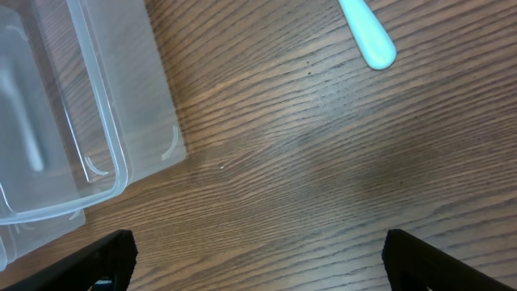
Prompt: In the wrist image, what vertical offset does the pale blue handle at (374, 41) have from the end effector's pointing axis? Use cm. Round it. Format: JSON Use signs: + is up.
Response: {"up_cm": 6}

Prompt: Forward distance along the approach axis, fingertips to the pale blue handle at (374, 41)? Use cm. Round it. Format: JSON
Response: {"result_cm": 14}

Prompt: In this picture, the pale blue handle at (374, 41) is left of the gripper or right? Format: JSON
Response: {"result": "right"}

